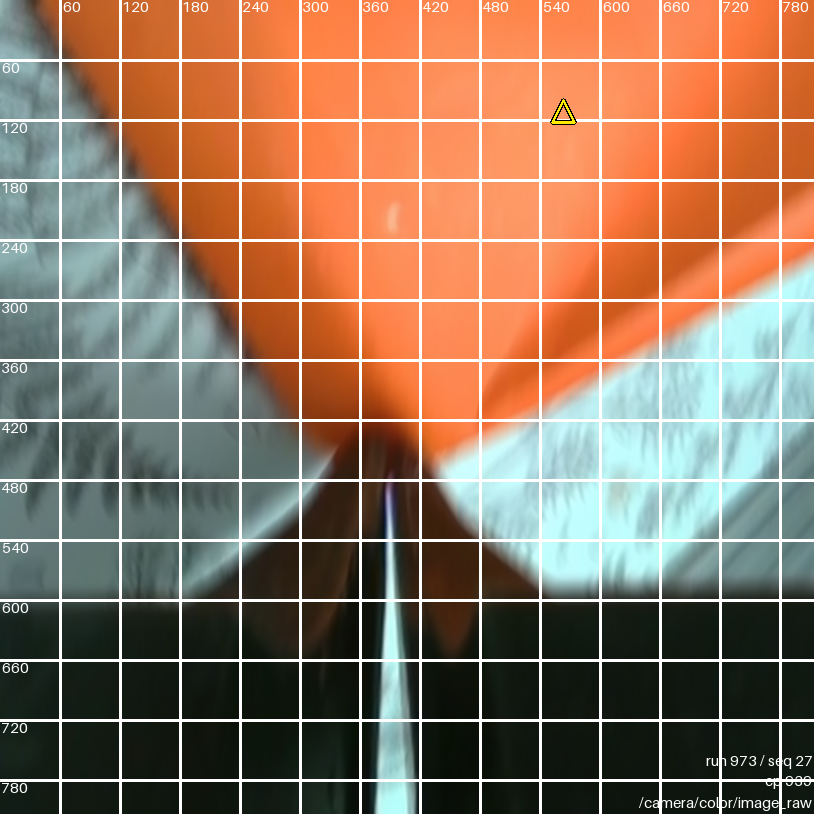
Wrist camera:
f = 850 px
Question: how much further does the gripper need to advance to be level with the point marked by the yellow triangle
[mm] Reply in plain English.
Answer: Along the tool axis, the point marked by the yellow triangle sits beyond the tool tip by 60 millimeters.

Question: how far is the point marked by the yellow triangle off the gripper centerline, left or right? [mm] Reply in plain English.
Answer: The lateral move that lines the hand up with the point marked by the yellow triangle is 33 millimeters right.

